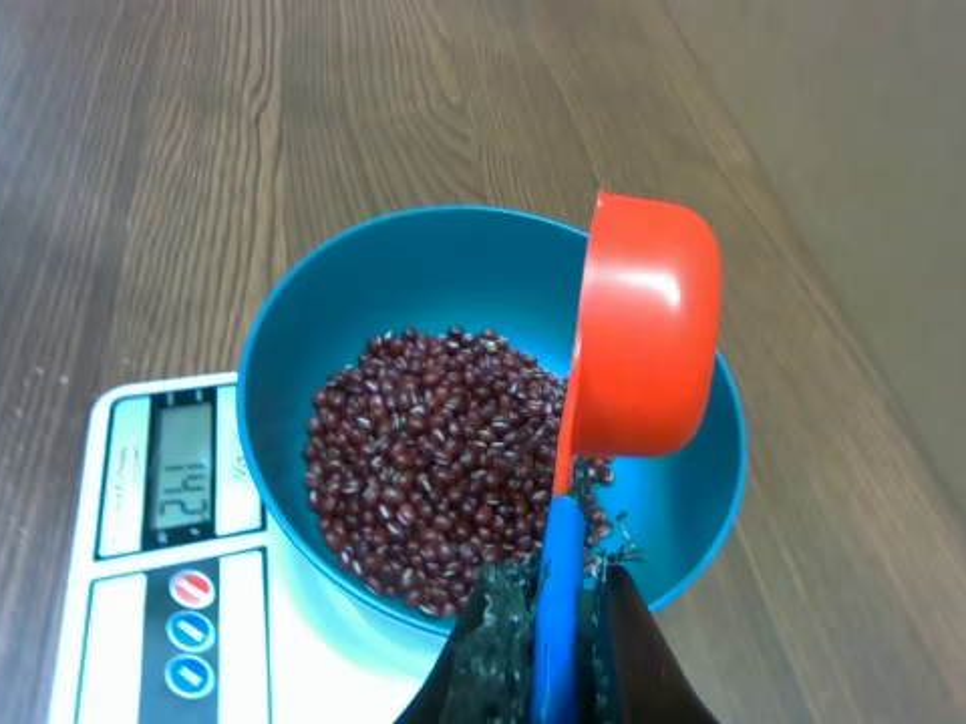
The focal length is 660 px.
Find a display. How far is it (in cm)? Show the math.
Position in the image: (184, 463)
Opposite edges: (157, 465), (209, 467)
Size in the image = √((209 − 157)² + (467 − 465)²) = 52 px
Real size ≈ 1.9 cm
Depth = focal length × real size ÷ size in the image = 660 × 1.9 ÷ 52 = 24.1 cm
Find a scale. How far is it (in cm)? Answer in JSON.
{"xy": [214, 634], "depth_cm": 22.0}
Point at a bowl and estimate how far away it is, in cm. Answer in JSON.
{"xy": [437, 268], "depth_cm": 27.1}
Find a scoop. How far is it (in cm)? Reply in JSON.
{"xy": [667, 312], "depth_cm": 11.3}
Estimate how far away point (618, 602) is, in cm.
7.8
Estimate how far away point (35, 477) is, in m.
0.25
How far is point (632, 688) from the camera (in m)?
0.06
